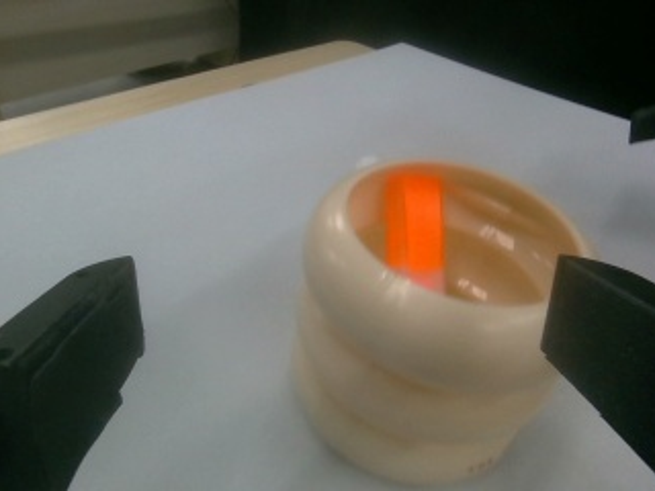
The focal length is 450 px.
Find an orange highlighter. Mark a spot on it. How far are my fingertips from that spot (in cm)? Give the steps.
Where the fingertips would meet: pixel (336, 275), depth ≈ 11.4 cm
Orange highlighter: pixel (414, 189), depth ≈ 17.8 cm
Ahead = object depth - fingertip depth = 17.8 - 11.4 = 6.4 cm
Right of the fingertips ≈ 3.7 cm
Down from the fingertips ≈ -3.0 cm
Distance = √(ahead² + right² + down²) = √(6.4² + 3.7² + (-3.0)²) = 8.0 cm
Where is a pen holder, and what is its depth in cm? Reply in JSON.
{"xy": [424, 373], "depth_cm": 12.9}
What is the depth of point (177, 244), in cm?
27.6
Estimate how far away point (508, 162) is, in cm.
39.0
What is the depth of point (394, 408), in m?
0.145
